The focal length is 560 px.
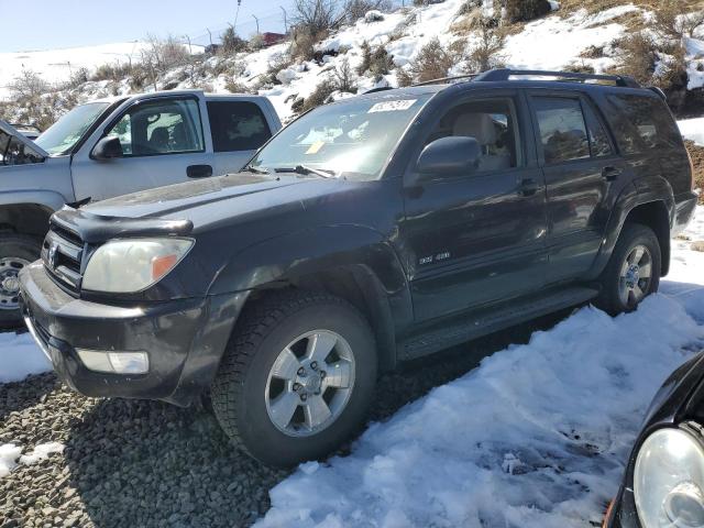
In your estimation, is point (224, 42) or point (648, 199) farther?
point (224, 42)

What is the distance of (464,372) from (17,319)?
353 cm

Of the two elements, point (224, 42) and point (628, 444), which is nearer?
point (628, 444)

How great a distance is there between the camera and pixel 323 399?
2.78 m

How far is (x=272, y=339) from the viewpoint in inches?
97.0

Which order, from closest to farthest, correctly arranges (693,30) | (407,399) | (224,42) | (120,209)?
(120,209)
(407,399)
(693,30)
(224,42)

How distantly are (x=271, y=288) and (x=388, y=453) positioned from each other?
37.8 inches

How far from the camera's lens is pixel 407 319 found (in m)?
2.98

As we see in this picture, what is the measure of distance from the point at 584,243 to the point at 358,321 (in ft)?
6.95

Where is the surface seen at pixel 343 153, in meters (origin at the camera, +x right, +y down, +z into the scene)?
(-0.05, -0.64, 3.24)

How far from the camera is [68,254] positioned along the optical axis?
269 cm

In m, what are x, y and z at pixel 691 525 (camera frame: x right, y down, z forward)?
(0.79, 0.61, 1.29)

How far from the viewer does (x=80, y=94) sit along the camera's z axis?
32375 millimetres

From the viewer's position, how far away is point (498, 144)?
3.66 m

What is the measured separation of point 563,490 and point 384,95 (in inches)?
100

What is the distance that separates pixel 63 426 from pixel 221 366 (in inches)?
52.5

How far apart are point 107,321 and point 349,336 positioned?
1.09m

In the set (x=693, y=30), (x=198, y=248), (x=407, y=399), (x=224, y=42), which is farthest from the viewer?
(x=224, y=42)

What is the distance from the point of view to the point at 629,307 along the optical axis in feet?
14.7

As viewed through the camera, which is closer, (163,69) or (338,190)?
(338,190)

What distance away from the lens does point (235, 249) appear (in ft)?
7.78

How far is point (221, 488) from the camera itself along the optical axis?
253 cm

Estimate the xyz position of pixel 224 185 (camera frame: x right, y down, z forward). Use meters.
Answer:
(-0.72, -0.45, 3.15)
